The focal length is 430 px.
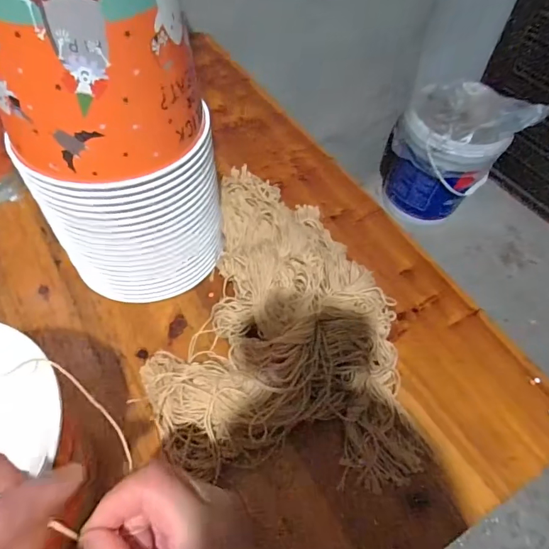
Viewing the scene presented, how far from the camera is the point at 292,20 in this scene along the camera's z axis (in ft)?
3.555

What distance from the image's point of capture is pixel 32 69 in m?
0.261

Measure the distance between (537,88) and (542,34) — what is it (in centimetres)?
15.9

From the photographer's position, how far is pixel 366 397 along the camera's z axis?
365 millimetres

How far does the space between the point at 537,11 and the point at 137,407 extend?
1.742 m

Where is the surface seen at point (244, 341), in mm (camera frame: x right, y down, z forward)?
(-26, 59, 373)

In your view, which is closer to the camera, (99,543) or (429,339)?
(99,543)

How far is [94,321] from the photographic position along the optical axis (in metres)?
0.441

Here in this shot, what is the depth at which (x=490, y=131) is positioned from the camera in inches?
48.08

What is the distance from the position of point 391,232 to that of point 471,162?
2.906 feet

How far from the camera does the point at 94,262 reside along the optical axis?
0.420 meters

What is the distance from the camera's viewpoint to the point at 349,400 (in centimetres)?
37.1

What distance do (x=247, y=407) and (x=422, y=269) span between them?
269 millimetres

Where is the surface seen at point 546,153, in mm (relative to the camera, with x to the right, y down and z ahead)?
(965, -431, 1515)

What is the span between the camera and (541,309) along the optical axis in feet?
4.788

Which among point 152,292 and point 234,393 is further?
point 152,292

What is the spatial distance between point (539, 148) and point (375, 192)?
1.921 ft

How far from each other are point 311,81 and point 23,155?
1.005m

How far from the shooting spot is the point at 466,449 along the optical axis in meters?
0.382

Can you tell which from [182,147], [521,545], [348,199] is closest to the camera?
[182,147]

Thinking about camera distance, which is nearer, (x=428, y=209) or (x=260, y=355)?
(x=260, y=355)

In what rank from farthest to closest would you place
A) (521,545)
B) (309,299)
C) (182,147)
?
(521,545)
(309,299)
(182,147)

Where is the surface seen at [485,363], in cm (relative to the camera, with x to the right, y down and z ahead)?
(21.4, 9.0, 43.0)
